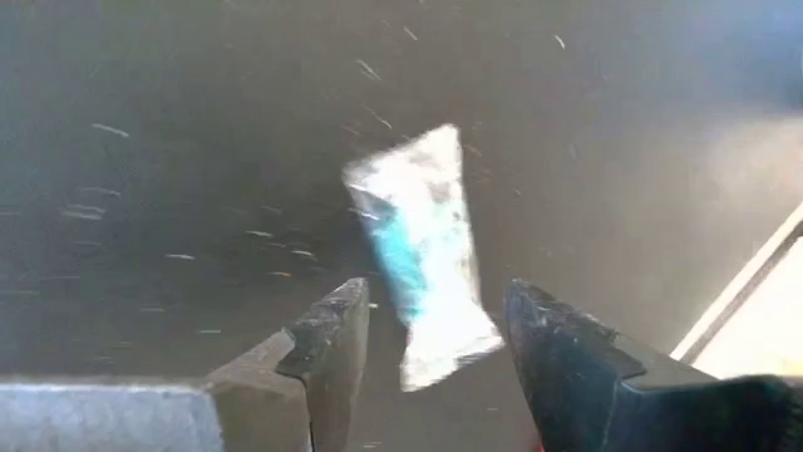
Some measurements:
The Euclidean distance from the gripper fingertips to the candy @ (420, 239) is 2.5 centimeters.
